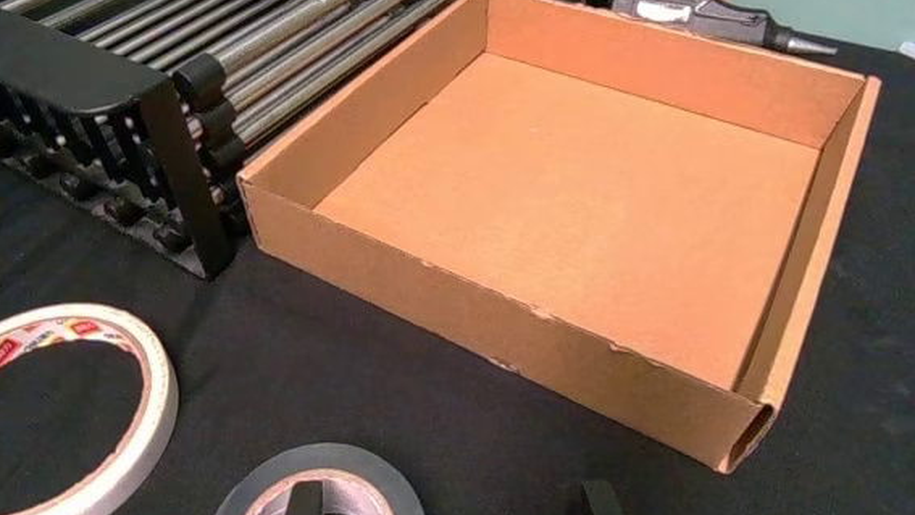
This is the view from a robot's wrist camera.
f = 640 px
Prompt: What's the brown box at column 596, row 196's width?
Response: ~0.203 m

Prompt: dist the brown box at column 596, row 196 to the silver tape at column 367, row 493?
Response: ~0.177 m

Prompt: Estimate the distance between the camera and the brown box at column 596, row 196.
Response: ~0.291 m

